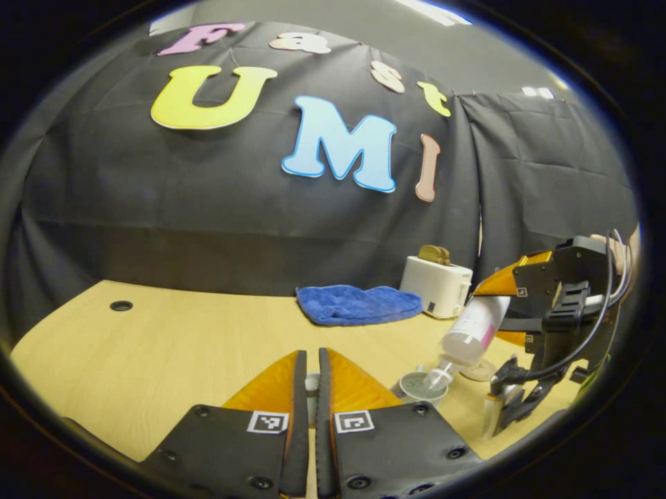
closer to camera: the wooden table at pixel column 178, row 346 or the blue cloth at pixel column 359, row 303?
the wooden table
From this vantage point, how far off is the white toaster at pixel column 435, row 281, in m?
0.609 m
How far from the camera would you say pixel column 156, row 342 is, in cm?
24.7 cm
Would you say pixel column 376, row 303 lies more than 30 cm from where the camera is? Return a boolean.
true
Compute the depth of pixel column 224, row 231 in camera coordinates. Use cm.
51.1 cm
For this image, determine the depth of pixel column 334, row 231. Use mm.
640 mm
